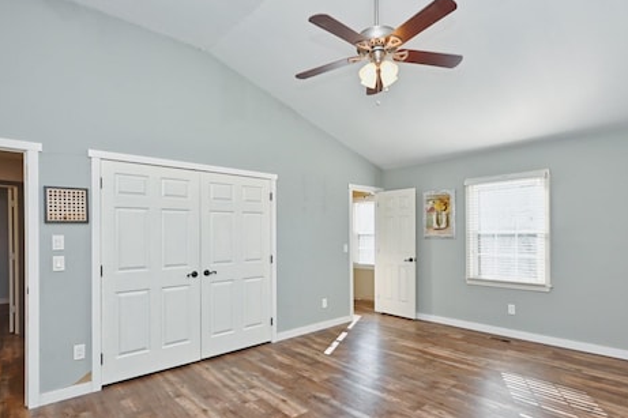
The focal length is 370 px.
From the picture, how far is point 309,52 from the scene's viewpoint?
373 cm

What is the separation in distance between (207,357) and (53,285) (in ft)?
5.32

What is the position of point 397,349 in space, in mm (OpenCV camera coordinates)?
(967, 1634, 4149)

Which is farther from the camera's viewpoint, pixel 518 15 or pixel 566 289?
pixel 566 289

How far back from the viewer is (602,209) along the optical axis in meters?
3.95

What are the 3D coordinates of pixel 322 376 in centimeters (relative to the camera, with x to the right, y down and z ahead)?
(8, 160, 341)

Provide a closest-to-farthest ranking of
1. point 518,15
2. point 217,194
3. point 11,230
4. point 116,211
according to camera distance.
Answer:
point 518,15 < point 116,211 < point 217,194 < point 11,230

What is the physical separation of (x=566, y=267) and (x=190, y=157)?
14.3 feet

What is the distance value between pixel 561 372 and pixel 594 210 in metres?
1.82

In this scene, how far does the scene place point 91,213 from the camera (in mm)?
3310

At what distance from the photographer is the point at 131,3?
11.1 feet

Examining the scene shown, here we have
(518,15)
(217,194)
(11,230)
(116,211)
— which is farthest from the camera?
(11,230)

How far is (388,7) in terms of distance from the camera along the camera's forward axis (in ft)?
9.77

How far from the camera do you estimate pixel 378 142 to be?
5.23m

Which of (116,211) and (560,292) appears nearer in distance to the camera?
(116,211)

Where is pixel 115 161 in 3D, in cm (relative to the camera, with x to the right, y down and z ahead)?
(-180, -42, 347)

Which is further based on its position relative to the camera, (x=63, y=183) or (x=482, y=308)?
(x=482, y=308)

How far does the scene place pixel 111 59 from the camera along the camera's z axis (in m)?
3.53

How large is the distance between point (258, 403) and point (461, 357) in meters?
2.24

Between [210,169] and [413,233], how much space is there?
3.11 metres

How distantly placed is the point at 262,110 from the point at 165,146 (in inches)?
51.3

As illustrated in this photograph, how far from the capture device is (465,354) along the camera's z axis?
3.90 metres

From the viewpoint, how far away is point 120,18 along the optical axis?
360 cm
